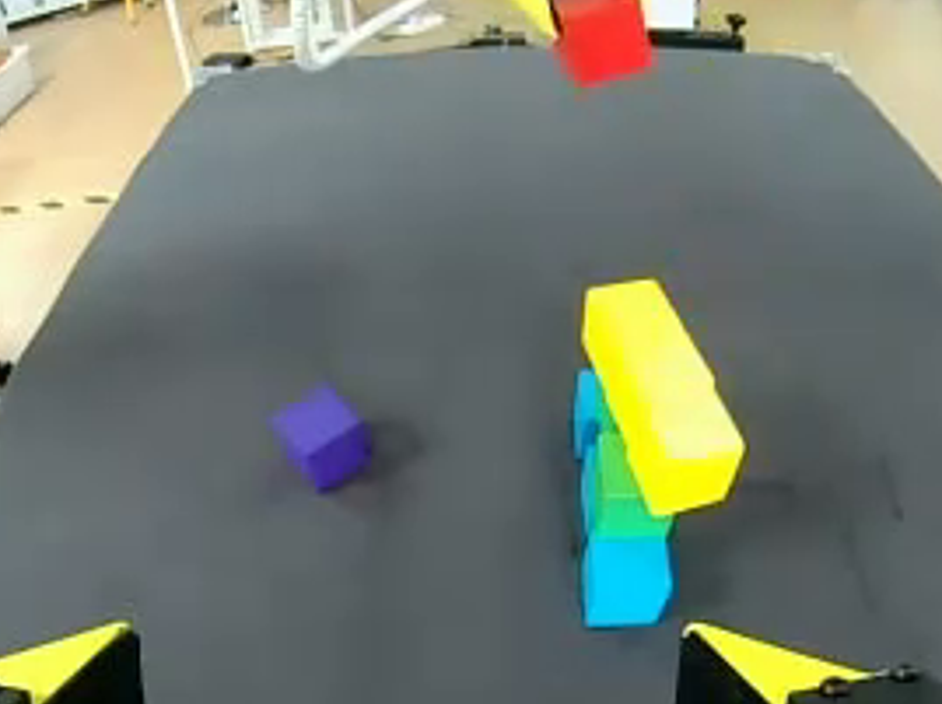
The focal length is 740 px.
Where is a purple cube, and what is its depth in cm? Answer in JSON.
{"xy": [323, 436], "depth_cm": 32.9}
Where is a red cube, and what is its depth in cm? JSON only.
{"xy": [604, 43], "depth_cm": 24.9}
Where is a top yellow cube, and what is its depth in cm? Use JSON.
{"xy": [667, 404], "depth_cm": 24.8}
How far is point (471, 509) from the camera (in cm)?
33.1
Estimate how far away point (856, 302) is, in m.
0.41
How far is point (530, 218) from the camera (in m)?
0.48
